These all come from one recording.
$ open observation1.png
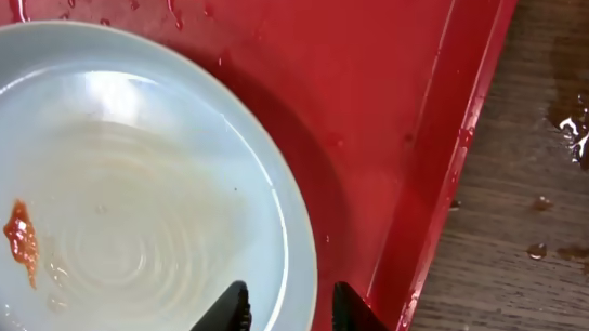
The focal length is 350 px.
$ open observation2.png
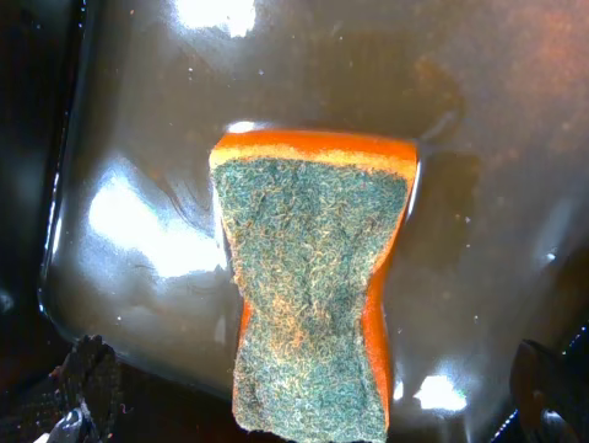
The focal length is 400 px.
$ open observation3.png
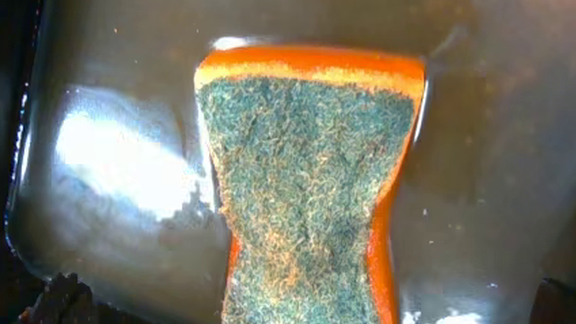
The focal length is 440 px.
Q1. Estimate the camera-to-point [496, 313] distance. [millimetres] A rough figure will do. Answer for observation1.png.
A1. 152

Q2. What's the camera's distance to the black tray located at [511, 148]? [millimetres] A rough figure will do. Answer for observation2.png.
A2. 111

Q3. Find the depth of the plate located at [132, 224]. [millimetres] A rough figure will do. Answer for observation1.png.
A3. 152

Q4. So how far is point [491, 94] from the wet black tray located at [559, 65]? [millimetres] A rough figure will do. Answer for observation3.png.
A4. 18

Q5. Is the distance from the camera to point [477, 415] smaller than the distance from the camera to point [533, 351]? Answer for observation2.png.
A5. no

